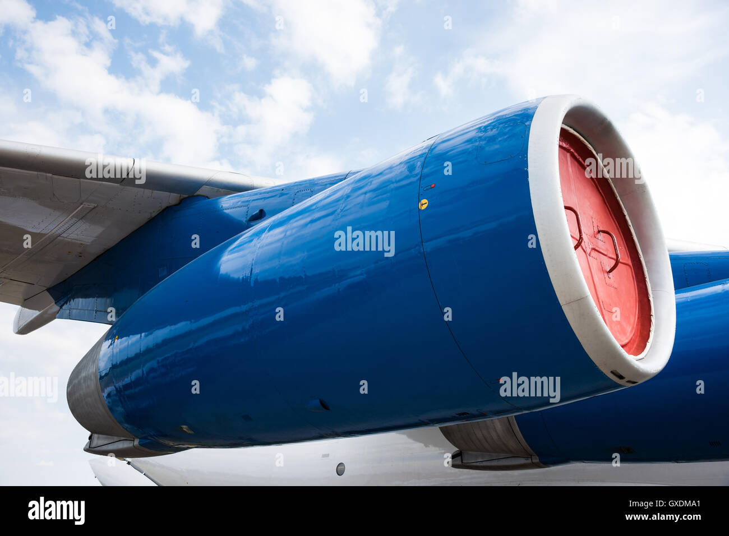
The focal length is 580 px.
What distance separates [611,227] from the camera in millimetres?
3447

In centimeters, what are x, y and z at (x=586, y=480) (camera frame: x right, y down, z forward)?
(258, 246, 667)

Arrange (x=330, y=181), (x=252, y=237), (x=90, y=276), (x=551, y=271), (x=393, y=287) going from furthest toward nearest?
(x=90, y=276)
(x=330, y=181)
(x=252, y=237)
(x=393, y=287)
(x=551, y=271)

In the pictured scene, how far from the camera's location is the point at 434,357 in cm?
281

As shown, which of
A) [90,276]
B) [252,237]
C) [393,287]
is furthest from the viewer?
[90,276]

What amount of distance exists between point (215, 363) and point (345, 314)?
1143 mm

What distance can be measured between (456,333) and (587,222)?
3.39 feet

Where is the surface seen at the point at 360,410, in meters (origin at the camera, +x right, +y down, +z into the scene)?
(-0.02, 0.81, 3.27)

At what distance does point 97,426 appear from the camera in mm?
5027

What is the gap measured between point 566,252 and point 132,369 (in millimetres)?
3331

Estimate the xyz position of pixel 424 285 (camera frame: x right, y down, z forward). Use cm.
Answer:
(29, 8, 276)

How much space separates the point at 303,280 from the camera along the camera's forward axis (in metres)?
3.29

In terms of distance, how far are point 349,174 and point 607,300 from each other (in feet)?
8.67

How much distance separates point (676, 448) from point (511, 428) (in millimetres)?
1209

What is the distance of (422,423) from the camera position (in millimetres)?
3240

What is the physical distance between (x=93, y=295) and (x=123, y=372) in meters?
2.10

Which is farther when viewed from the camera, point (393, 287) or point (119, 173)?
point (119, 173)

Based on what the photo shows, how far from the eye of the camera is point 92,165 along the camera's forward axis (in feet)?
15.7

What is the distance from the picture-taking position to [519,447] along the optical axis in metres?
4.91

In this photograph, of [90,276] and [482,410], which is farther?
[90,276]

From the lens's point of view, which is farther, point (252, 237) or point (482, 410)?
point (252, 237)

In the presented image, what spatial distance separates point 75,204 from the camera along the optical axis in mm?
5113

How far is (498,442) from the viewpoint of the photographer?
5.00 m
